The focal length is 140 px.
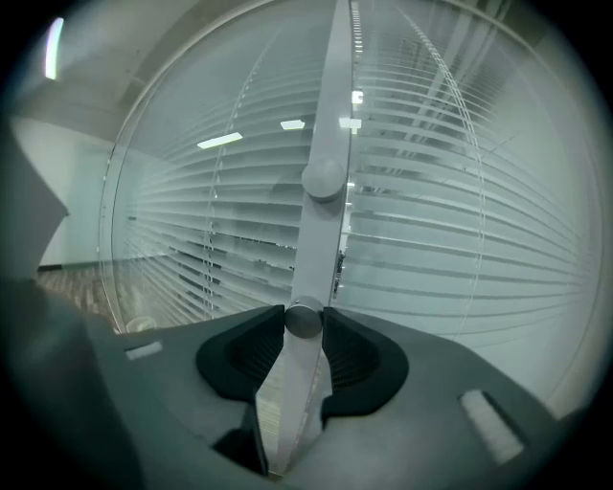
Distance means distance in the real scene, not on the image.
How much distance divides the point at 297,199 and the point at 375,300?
0.129 m

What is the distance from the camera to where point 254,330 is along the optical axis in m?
0.065

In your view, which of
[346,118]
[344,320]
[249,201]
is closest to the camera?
[344,320]

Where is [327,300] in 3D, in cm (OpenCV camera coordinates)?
(1.6, 5.0, 11.7)

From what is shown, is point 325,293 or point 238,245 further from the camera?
point 238,245

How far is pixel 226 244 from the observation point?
0.584 feet

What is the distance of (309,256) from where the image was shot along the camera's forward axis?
0.354ft

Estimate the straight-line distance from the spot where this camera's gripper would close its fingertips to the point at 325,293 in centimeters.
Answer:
2.5

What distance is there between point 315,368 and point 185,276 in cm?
25.6

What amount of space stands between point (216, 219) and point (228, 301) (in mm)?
118

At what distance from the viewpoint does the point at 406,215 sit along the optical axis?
0.385 ft

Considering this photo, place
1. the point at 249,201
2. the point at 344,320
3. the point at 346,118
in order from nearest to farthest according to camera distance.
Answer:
the point at 344,320, the point at 346,118, the point at 249,201

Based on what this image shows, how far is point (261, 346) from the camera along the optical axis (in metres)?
0.071

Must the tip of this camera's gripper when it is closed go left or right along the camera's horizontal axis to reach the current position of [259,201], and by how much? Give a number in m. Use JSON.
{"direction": "left", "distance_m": 0.050}

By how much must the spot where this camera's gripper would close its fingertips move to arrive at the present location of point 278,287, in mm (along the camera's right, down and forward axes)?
(-27, 0, 52)

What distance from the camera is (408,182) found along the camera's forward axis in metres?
0.115

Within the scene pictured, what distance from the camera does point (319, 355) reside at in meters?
0.124

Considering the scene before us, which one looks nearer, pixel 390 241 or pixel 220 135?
pixel 390 241

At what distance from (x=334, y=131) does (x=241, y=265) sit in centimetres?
18.1

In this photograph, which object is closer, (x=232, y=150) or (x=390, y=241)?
(x=390, y=241)

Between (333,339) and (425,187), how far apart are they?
152 millimetres

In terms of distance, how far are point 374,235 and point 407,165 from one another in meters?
0.078

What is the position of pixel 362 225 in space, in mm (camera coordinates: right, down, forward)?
(51, -15, 129)

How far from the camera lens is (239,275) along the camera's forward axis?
0.571 feet

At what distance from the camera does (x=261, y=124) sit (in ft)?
0.513

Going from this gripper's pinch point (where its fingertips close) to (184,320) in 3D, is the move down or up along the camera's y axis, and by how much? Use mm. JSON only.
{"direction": "down", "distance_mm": 112}

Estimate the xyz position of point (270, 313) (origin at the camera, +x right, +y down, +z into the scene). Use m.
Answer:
(-0.024, 0.047, 0.087)
